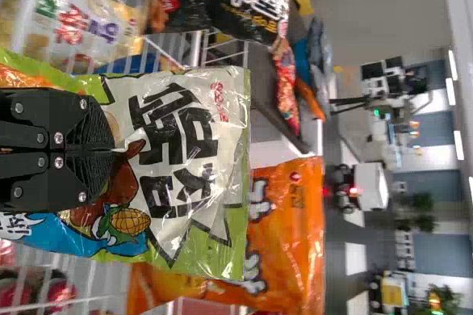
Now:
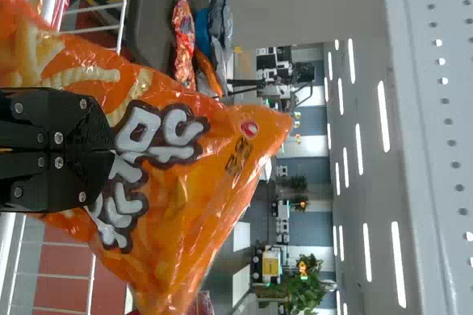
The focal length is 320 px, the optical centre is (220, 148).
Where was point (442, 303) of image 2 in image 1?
out of view
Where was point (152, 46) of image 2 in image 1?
[256, 85]
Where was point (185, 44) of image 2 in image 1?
[286, 76]
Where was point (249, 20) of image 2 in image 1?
[349, 39]
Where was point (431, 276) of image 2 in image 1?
out of view
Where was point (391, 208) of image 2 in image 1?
out of view
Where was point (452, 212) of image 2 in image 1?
out of view
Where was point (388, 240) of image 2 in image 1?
out of view
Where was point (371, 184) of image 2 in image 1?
out of view
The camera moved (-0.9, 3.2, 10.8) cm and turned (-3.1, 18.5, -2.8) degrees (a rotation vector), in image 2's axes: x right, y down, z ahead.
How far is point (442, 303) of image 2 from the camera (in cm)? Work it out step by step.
In image 1: out of view, so can't triangulate
Depth ~ 20.1 cm
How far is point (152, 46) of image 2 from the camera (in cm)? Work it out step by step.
In image 1: (256, 85)
Lens distortion: small
Corrected for the turn = (256, 85) rotated by (3.1, -18.5, 2.8) degrees = (155, 65)
Shift in y = 65 - 46 = 19 px
Pixels from centre = 65 - 148 = -83 px
Depth = (focal length * move down - pixels from centre * move ahead) / shift = (320 * 3.2 - (-83) * 10.8) / 19 = (1024 - (-896.4)) / 19 = 1920.4 / 19 = 101.1 cm
